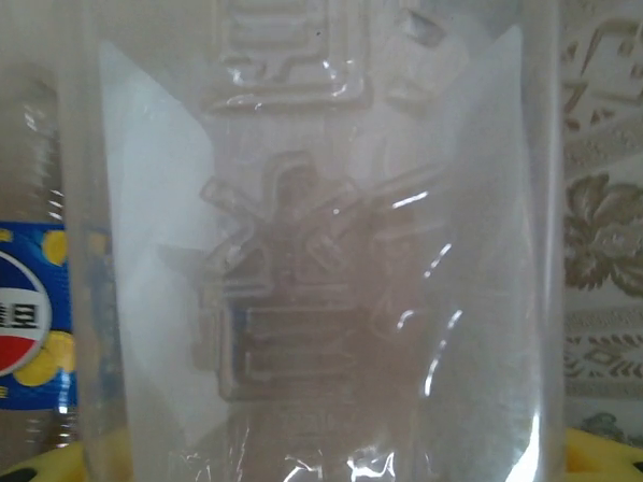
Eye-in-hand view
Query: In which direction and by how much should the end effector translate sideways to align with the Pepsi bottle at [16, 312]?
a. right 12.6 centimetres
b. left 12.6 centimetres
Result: b
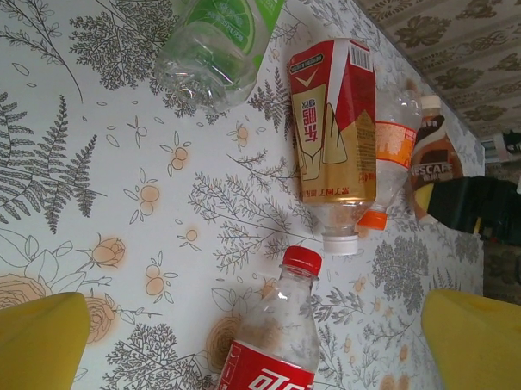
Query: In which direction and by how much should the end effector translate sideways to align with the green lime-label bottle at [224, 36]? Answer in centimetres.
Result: Left 1.7 centimetres.
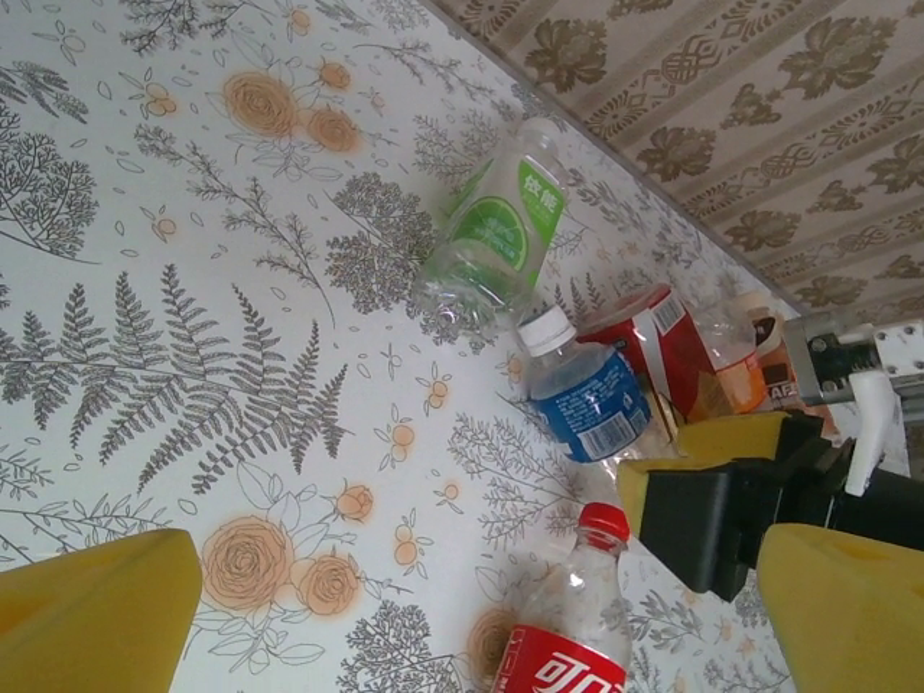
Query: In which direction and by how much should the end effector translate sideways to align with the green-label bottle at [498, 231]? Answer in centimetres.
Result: Right 1.5 centimetres.
